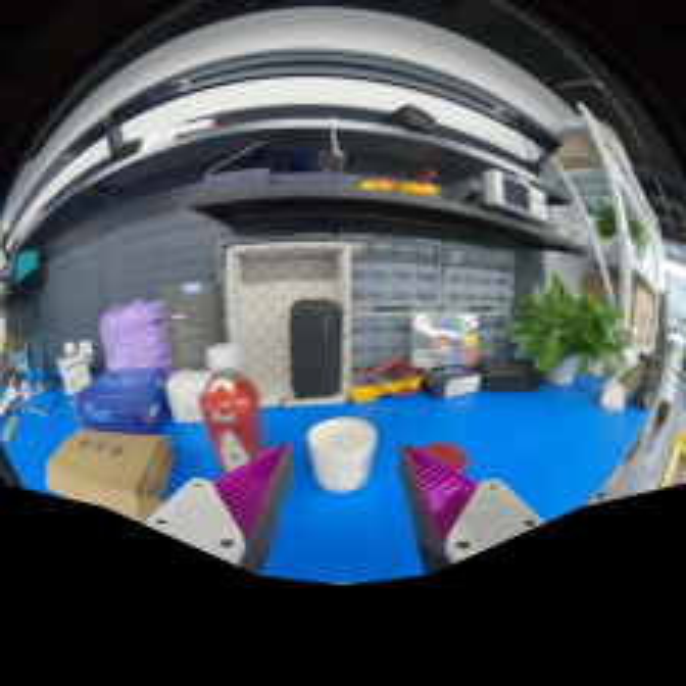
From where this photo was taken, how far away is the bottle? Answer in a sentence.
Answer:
The image puts the bottle at a depth of 23.3 cm.
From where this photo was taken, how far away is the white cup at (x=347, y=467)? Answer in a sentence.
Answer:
The image puts the white cup at (x=347, y=467) at a depth of 31.1 cm.
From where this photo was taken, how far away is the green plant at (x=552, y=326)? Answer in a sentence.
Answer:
The image puts the green plant at (x=552, y=326) at a depth of 54.9 cm.
